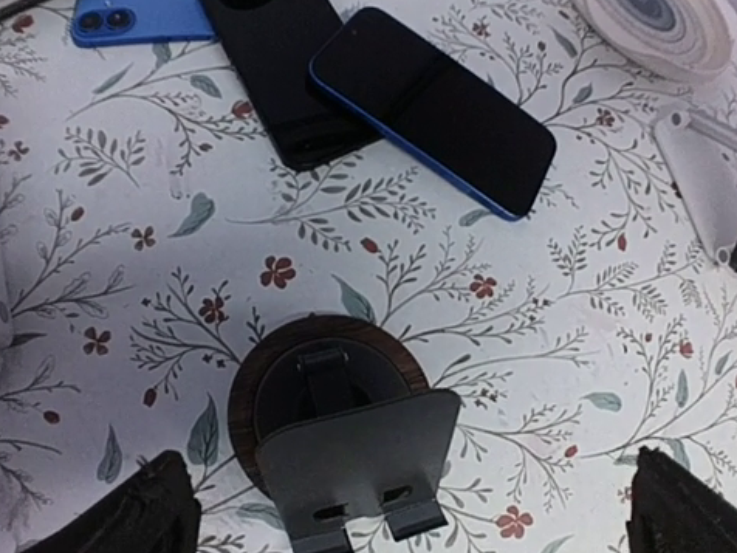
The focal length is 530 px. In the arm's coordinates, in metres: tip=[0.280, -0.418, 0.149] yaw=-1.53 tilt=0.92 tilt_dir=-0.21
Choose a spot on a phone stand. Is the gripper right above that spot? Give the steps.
Phone stand: at (339, 428)
Spot straight below the gripper: (342, 471)
Offset right in the picture ≈ -0.005 m
Offset up in the picture ≈ 0.014 m
Picture right, in the arm's axes = (cos(yaw), sin(yaw)) = (cos(-1.53), sin(-1.53)) = (0.041, -0.999)
Picture up, in the arm's axes = (-sin(yaw), cos(yaw)) = (0.999, 0.041)
Move = offset right × picture right + offset up × picture up = -0.005 × (0.041, -0.999) + 0.014 × (0.999, 0.041) = (0.014, 0.006) m
Goal = tip + move = (0.280, -0.418) + (0.014, 0.006) = (0.294, -0.412) m
Length of the move = √(0.014² + 0.006²) = 0.015 m
Lined up (within 0.02 m)? 0.015 < 0.02, so yes
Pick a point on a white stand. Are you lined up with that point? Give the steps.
White stand: at (692, 138)
Spot straight below the gripper: (342, 471)
Offset right in the picture ≈ 0.265 m
Offset up in the picture ≈ 0.216 m
Picture right, in the arm's axes = (cos(yaw), sin(yaw)) = (cos(-1.53), sin(-1.53)) = (0.041, -0.999)
Picture up, in the arm's axes = (-sin(yaw), cos(yaw)) = (0.999, 0.041)
Move = offset right × picture right + offset up × picture up = 0.265 × (0.041, -0.999) + 0.216 × (0.999, 0.041) = (0.227, -0.256) m
Goal = tip + move = (0.280, -0.418) + (0.227, -0.256) = (0.507, -0.674) m
Length of the move = √(0.227² + (-0.256)²) = 0.342 m
Lined up (within 0.02 m)? 0.342 ≥ 0.02, so no
